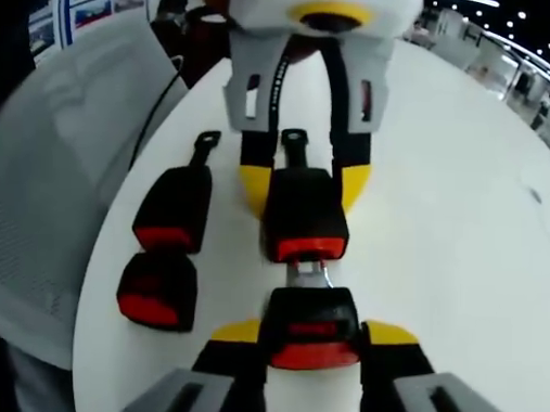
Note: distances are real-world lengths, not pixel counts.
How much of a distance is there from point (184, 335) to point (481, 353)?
0.728 ft

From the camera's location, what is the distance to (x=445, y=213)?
0.594ft

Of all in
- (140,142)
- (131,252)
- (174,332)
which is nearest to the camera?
(174,332)

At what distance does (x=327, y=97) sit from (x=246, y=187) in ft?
0.834

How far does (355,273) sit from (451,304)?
8.6cm

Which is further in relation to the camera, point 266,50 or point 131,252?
point 131,252

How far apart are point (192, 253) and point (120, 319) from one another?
81 mm

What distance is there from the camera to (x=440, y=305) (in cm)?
12.7

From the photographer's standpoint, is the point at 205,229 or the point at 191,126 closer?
the point at 205,229

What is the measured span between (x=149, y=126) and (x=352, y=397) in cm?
38.3

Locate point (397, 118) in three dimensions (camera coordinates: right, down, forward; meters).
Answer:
(0.180, -0.137, 0.295)

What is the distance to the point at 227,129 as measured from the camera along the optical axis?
0.265 meters

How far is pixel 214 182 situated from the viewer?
0.208m

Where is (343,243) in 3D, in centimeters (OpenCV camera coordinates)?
(4.2, 2.3, 13.7)

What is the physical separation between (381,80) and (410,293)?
0.147 meters

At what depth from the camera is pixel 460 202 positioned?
190mm

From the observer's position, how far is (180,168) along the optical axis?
0.185 m

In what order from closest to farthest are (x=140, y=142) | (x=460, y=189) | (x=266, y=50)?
(x=266, y=50), (x=460, y=189), (x=140, y=142)

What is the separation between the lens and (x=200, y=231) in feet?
0.528

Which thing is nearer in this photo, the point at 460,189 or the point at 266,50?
the point at 266,50

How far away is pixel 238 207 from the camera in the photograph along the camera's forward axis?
0.189 meters

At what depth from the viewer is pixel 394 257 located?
15.5cm

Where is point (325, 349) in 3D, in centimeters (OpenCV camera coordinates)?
(2.4, 7.3, 9.8)
